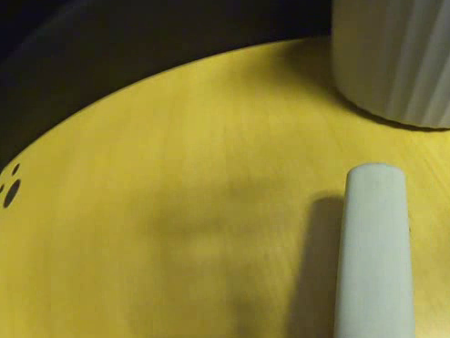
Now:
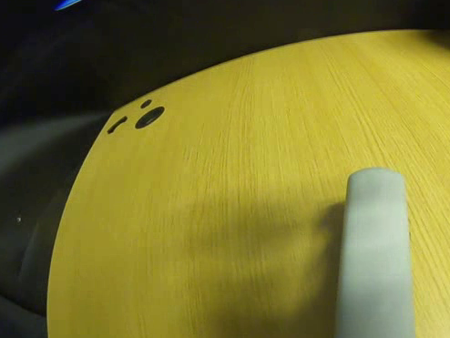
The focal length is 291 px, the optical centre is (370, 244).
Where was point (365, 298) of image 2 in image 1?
moved
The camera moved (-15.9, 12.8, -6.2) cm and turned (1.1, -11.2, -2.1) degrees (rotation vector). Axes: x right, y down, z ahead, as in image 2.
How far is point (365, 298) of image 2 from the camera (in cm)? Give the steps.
In image 1: it moved, so can't triangulate
Depth ≈ 12.1 cm
